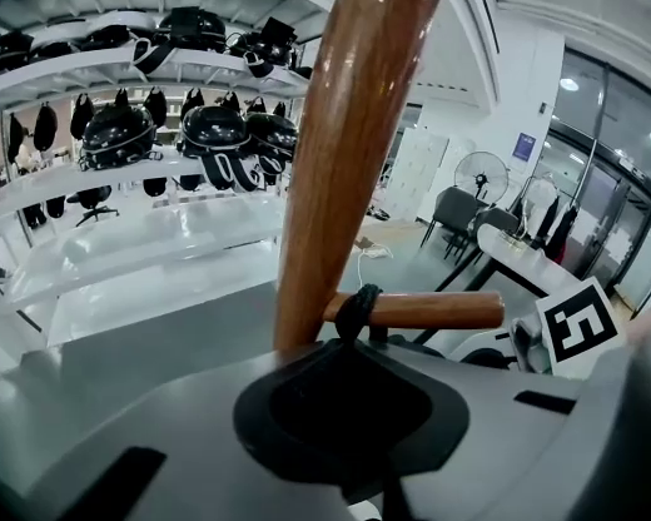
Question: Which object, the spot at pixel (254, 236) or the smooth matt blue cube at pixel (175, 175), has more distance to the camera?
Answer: Not in view.

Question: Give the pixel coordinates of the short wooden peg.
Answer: (443, 309)

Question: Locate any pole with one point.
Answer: (349, 135)

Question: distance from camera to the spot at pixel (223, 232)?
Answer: 96.7 cm.

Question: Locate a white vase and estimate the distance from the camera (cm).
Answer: No white vase in this image.

